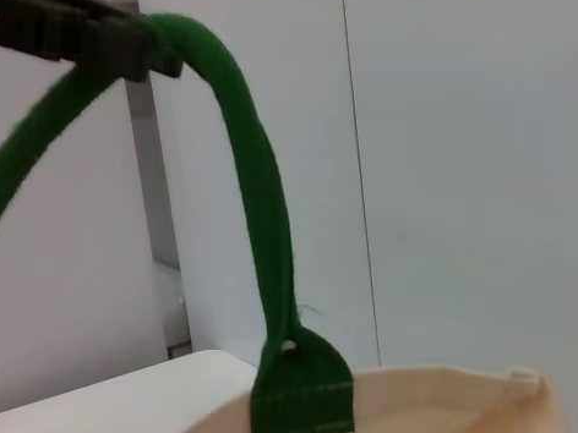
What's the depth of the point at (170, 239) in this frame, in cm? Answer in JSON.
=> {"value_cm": 96.0}
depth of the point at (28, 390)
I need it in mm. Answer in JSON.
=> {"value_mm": 870}
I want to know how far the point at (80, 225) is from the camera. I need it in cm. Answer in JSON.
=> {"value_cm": 88.5}
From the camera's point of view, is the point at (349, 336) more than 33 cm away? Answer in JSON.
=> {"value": true}
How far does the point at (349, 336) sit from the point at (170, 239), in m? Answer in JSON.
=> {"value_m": 0.397}
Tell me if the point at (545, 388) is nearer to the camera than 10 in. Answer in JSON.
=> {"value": false}
